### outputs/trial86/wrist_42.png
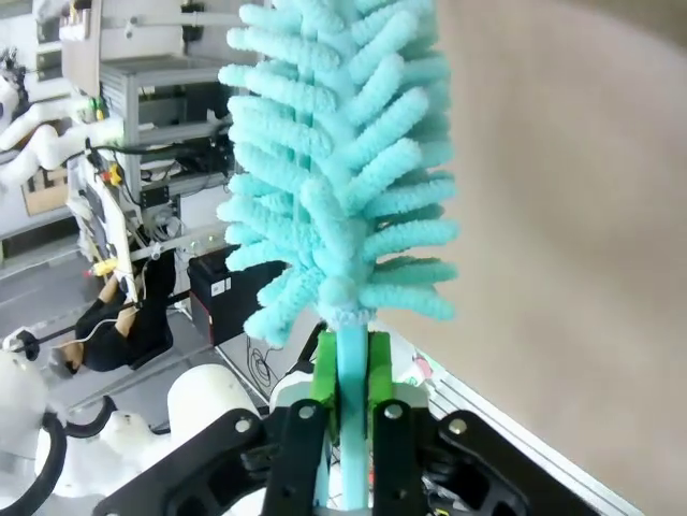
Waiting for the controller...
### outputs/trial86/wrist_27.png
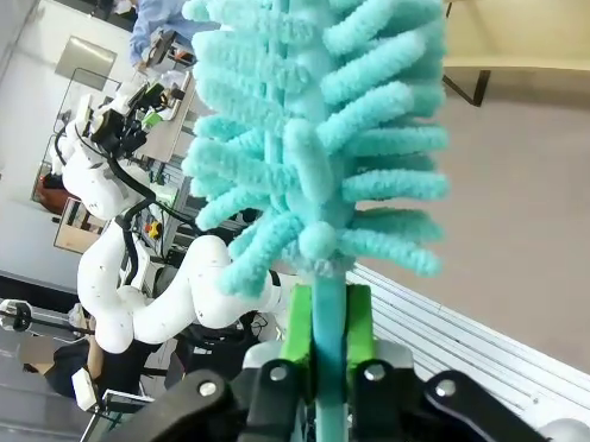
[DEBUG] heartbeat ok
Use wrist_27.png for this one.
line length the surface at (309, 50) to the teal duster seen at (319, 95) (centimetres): 1.1
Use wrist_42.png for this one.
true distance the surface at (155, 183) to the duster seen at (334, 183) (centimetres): 188.5
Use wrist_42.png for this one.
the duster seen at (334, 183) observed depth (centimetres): 10.0
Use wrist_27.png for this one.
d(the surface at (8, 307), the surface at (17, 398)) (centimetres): 226.2
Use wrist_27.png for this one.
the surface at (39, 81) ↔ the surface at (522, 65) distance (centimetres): 636.5
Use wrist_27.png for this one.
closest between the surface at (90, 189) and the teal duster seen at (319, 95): teal duster seen at (319, 95)
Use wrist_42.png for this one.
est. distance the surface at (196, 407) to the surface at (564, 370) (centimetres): 43.5
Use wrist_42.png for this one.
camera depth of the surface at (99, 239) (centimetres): 211.2
